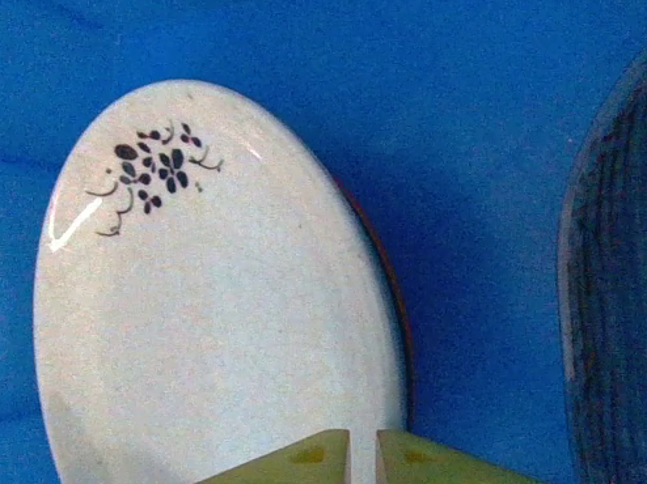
Check whether pixel 156,209 lies at a greater depth than pixel 637,162.
Yes.
Need the farther of pixel 387,438 and pixel 466,208 from the camera.
Pixel 466,208.
Check: the glossy cream floral plate at 210,339 nearer than 10 cm to camera?
No.
Which is further off, pixel 435,254 or pixel 117,195?
Pixel 117,195.
In this picture, how far from the camera is pixel 343,185?
15.6 cm.
